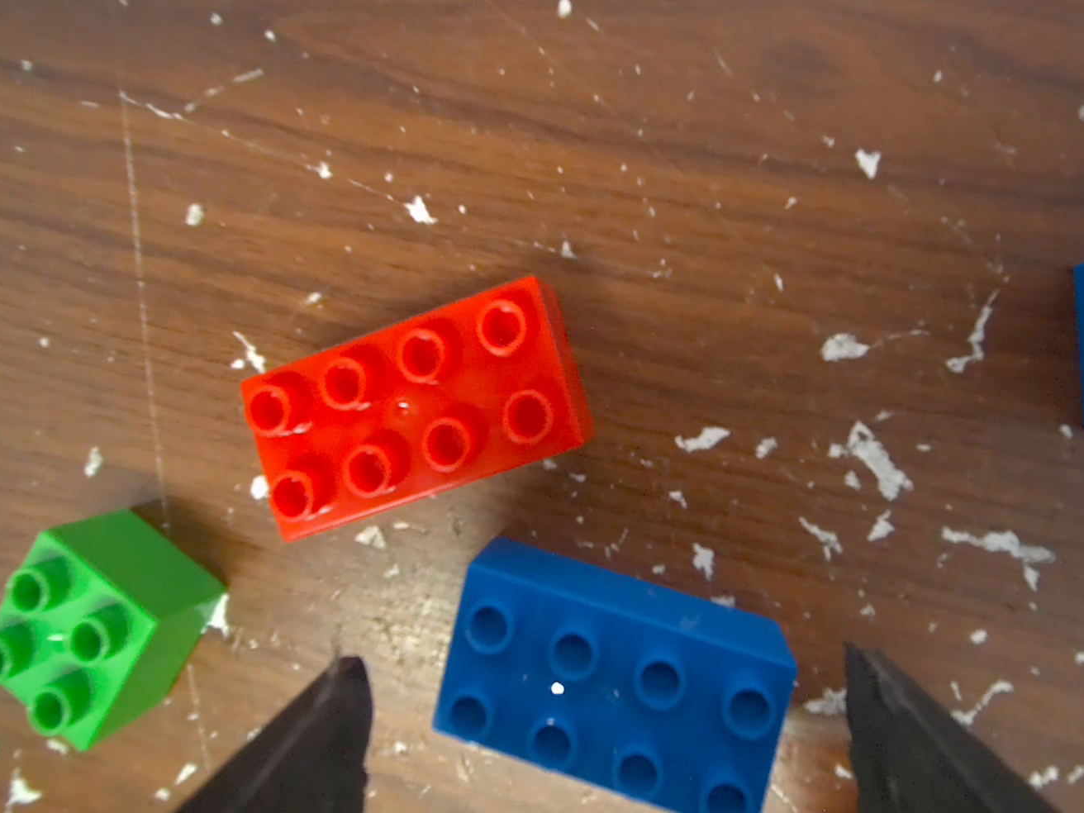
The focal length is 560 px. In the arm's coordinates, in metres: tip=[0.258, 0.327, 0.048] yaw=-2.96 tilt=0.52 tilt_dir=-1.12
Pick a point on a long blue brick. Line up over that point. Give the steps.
Long blue brick: pixel (615, 698)
Where the gripper would land: (597, 681)
Gap right in the image: about 0.004 m
Gap up in the image: about -0.003 m
Image right, in the arm's axes = (cos(yaw), sin(yaw)) = (cos(-2.96), sin(-2.96)) = (-0.984, -0.181)
Image up, in the arm's axes = (-sin(yaw), cos(yaw)) = (0.181, -0.984)
Move = gap right * image right + gap up * image up = 0.004 * (-0.984, -0.181) + (-0.003) * (0.181, -0.984) = (-0.004, 0.002) m
Goal = tip + move = (0.258, 0.327) + (-0.004, 0.002) = (0.254, 0.329) m
Distance to move = sqrt((-0.004)^2 + 0.002^2) = 0.004 m
Already lined up (within 0.02 m)? 0.004 < 0.02, so yes
